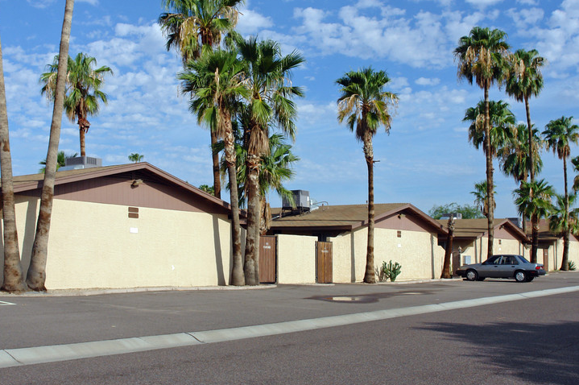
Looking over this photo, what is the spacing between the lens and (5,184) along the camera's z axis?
687 inches

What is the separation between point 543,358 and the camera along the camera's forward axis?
9614mm

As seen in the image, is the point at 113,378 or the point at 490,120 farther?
the point at 490,120

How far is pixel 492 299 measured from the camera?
2193cm

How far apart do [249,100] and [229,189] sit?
3.39 meters

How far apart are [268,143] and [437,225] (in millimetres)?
17932

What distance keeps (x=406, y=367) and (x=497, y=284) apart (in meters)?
24.7

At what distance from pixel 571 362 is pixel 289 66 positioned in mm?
17676

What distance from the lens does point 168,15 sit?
2833cm

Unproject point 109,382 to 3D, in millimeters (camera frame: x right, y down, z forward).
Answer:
(-2105, 2223, 7686)

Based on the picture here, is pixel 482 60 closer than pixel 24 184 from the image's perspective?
No

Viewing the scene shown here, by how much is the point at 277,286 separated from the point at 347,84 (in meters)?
11.4

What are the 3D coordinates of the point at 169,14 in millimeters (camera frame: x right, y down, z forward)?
(-5205, -7706, 28298)

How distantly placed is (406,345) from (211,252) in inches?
609

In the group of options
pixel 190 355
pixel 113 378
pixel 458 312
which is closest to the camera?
pixel 113 378

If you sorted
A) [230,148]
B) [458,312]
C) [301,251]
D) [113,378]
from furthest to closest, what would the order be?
1. [301,251]
2. [230,148]
3. [458,312]
4. [113,378]

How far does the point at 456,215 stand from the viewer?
157ft

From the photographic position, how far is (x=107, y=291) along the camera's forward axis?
19050 mm

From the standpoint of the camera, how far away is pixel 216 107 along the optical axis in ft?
76.6

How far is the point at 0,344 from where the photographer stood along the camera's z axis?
9.83 meters

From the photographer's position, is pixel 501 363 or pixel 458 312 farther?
pixel 458 312

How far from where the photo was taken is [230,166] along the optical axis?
2393 centimetres

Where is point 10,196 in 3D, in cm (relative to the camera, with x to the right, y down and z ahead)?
(-746, 9, 1755)
